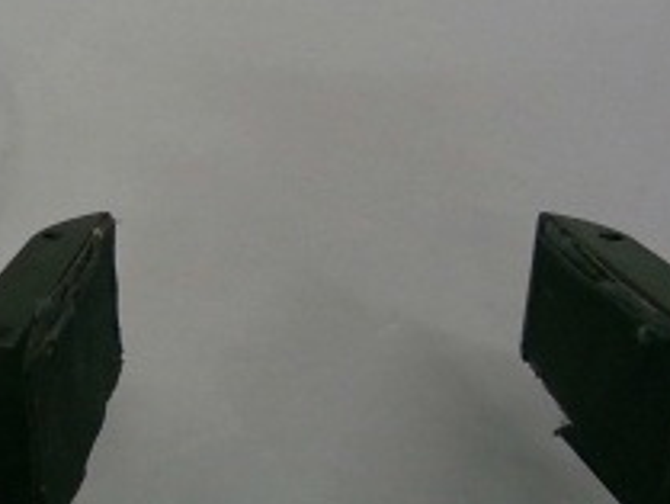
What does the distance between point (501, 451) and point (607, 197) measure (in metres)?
0.06

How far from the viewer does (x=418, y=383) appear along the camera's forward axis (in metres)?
0.12

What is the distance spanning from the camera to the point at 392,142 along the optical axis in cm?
14.9

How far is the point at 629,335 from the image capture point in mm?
77

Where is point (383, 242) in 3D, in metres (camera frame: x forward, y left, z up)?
(0.138, -0.009, 0.002)

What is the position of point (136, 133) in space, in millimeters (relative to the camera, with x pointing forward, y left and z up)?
(152, 45, 27)

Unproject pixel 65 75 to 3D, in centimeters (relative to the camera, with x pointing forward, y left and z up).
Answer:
(16.1, 6.5, 4.3)

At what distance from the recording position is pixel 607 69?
15.7cm

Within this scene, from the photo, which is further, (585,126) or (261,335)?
(585,126)

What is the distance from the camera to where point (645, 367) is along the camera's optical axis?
0.245 ft

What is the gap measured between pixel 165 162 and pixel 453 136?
0.06 metres

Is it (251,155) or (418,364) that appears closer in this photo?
(418,364)

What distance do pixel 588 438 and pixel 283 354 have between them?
0.06m

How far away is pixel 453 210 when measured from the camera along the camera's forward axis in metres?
0.14

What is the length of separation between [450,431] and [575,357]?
0.132ft

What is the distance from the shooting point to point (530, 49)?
0.16 metres

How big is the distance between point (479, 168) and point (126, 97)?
8.1 centimetres

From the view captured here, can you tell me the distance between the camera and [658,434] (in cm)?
7.3

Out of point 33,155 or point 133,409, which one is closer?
point 133,409

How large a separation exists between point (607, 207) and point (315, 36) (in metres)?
0.07

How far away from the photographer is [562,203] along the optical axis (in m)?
0.14
